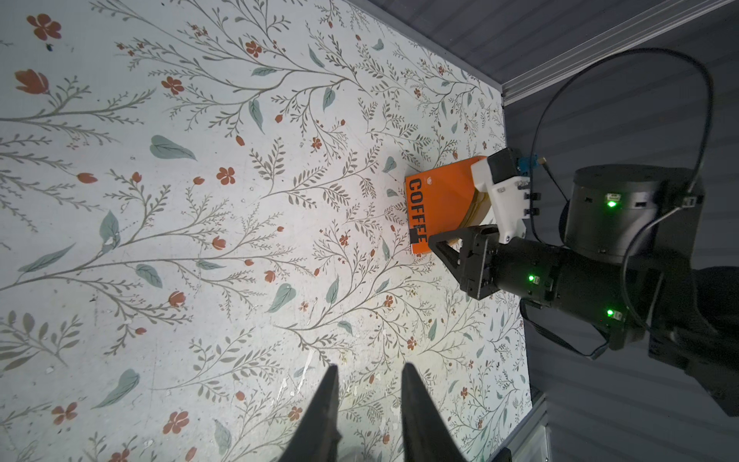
Operator: Between the orange holder located at (440, 200) and pixel (263, 203), which is at greater depth? Answer in a sentence.
Robot: Between pixel (263, 203) and the orange holder located at (440, 200), the one that lies farther from the camera is the orange holder located at (440, 200).
Operator: How far off is pixel (174, 99) from whoever took this picture in metres? Answer in a sentence.
Robot: Seen from the camera, pixel (174, 99) lies at a depth of 0.23 metres.
Operator: How far does the camera sit from pixel (455, 352) in metres? Answer in a sentence.
Robot: Relative to the camera, pixel (455, 352) sits at a depth of 0.45 metres.
